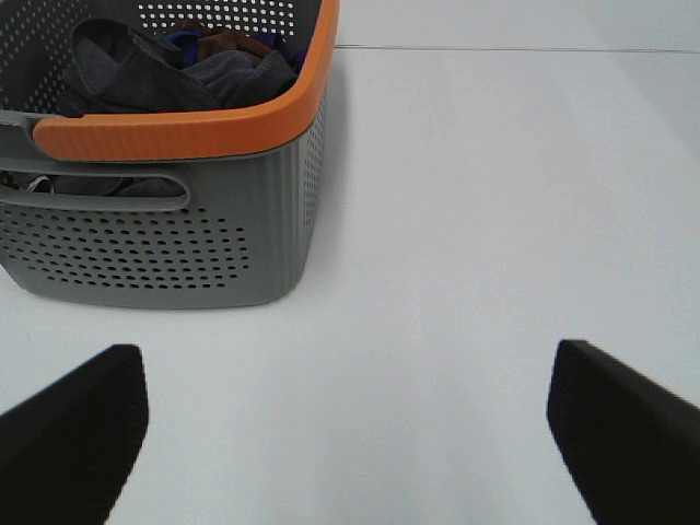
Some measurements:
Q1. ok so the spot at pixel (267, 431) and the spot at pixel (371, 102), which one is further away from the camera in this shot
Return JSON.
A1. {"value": "spot at pixel (371, 102)"}

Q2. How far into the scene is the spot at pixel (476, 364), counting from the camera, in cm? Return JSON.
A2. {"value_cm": 40.3}

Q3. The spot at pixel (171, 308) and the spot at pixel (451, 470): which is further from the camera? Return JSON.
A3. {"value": "spot at pixel (171, 308)"}

